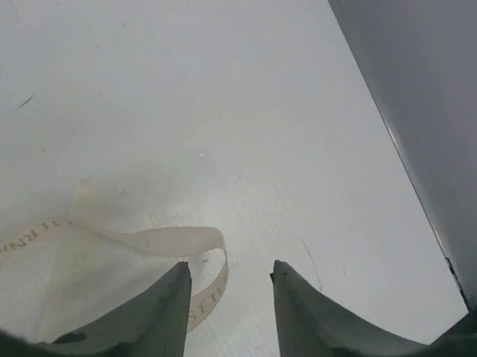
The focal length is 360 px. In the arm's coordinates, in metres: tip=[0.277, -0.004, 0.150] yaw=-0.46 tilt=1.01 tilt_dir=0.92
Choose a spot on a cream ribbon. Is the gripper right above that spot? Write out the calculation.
Cream ribbon: at (170, 241)
Spot straight below the gripper: (181, 267)
Gap right in the image ≈ -0.010 m
Gap up in the image ≈ 0.020 m
Image right, in the arm's axes = (cos(yaw), sin(yaw)) = (cos(-0.46), sin(-0.46)) = (0.896, -0.444)
Image up, in the arm's axes = (-sin(yaw), cos(yaw)) = (0.444, 0.896)
Move = gap right × image right + gap up × image up = -0.010 × (0.896, -0.444) + 0.020 × (0.444, 0.896) = (0.000, 0.022) m
Goal = tip + move = (0.277, -0.004) + (0.000, 0.022) = (0.277, 0.018) m
Distance to move = √(0.000² + 0.022²) = 0.022 m
Lined up (within 0.02 m)? 0.022 ≥ 0.02, so no
